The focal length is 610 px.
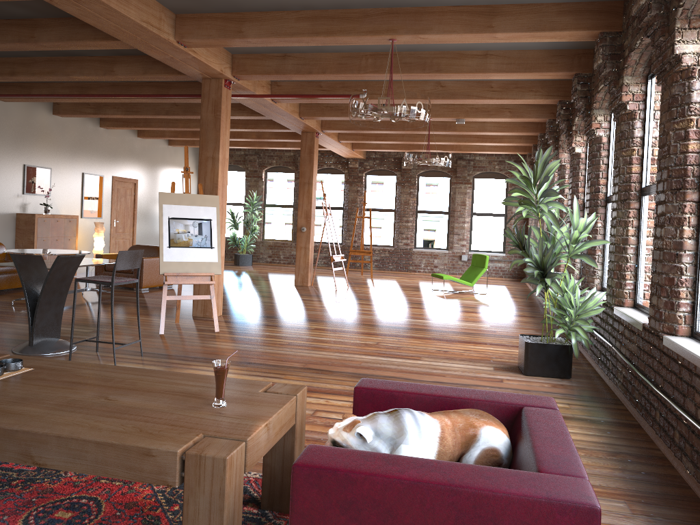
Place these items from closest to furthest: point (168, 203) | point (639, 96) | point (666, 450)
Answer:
1. point (666, 450)
2. point (639, 96)
3. point (168, 203)

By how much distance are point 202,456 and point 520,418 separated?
4.05 feet

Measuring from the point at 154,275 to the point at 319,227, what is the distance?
7276 millimetres

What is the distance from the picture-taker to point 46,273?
5800 millimetres

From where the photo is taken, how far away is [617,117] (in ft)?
18.4

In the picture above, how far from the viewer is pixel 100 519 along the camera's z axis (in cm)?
254

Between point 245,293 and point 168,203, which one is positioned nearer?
point 168,203

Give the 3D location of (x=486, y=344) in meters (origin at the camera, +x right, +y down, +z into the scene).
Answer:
(1.55, 1.25, 6.88)

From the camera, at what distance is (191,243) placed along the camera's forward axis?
22.8 ft

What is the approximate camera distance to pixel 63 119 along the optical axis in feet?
39.2

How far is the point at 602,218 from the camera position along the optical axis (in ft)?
21.9

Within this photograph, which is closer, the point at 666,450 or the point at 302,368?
the point at 666,450

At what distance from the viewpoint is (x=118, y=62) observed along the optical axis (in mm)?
8056

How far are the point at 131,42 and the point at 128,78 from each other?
2.06m

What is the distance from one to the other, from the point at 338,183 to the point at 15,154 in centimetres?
847

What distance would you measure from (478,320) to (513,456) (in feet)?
21.4

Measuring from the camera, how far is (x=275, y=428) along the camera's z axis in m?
2.37

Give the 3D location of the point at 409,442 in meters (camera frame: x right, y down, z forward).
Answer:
(0.21, 0.73, 2.13)

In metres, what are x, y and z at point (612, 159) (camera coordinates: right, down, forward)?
(2.86, -0.82, 6.60)

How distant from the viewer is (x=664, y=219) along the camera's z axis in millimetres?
3974

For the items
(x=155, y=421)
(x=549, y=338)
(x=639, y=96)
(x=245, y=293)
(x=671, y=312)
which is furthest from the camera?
(x=245, y=293)

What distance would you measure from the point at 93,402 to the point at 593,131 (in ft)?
19.8

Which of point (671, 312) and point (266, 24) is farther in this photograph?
point (266, 24)
